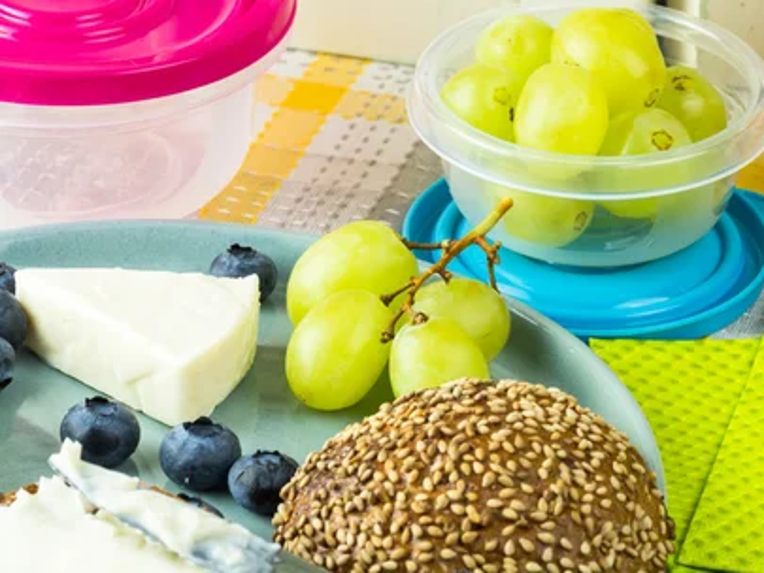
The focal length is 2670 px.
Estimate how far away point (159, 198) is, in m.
0.606
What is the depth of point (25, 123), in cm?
57.4
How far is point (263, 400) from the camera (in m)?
0.539
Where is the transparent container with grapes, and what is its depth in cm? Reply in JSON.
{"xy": [595, 127], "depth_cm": 56.7}
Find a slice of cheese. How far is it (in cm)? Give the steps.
Position in the image: (144, 334)
Edge pixels: (25, 310), (253, 355)
Apparent size = √((253 - 25)² + (355 - 310)²) = 232 px
Real size ≈ 4.6 cm
Depth = focal length · real size / apparent size = 2670 · 4.6 / 232 = 52.9 cm
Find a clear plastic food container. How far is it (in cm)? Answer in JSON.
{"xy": [600, 183], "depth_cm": 57.2}
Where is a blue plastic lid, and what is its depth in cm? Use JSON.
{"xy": [625, 291], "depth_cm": 59.3}
